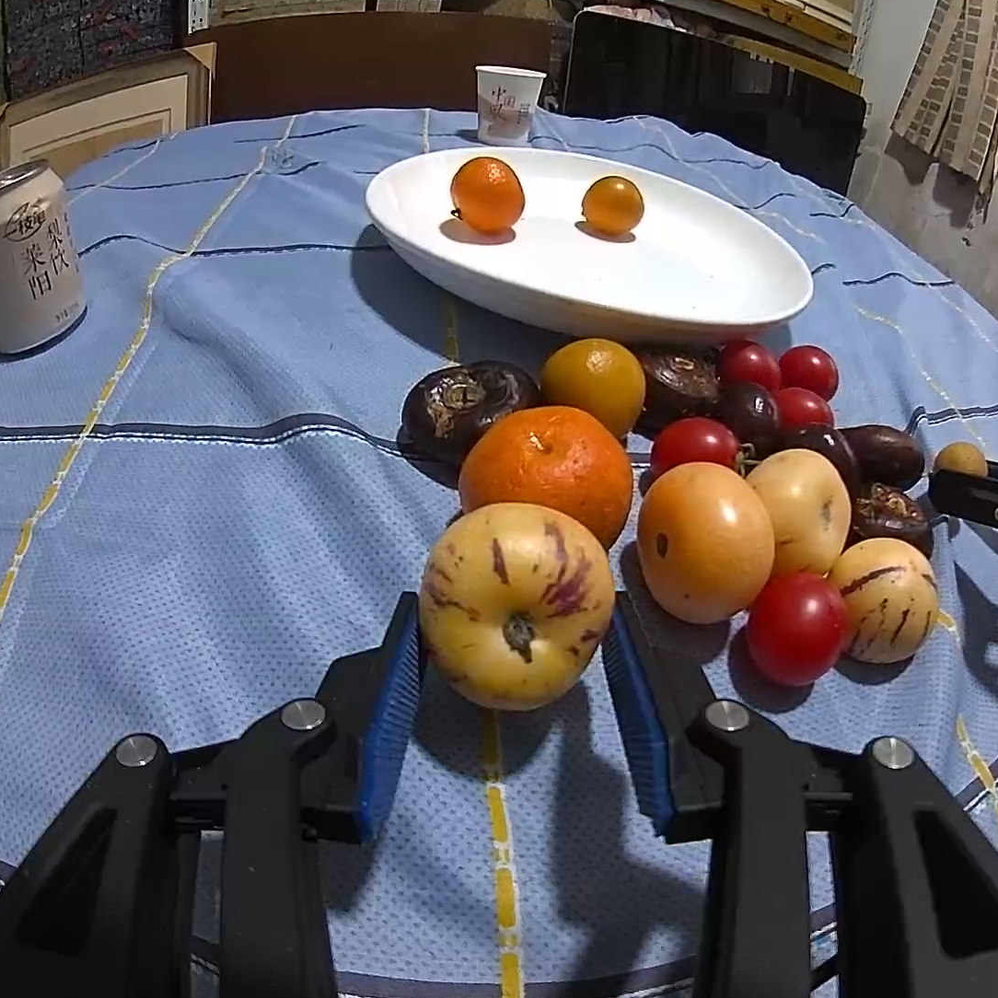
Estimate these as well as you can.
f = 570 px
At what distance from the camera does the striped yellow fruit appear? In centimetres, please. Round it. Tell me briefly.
Roughly 10 cm.
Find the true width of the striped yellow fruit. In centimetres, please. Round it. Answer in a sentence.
I'd estimate 4 cm.
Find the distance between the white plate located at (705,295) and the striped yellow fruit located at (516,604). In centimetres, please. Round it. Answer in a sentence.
It's about 25 cm.
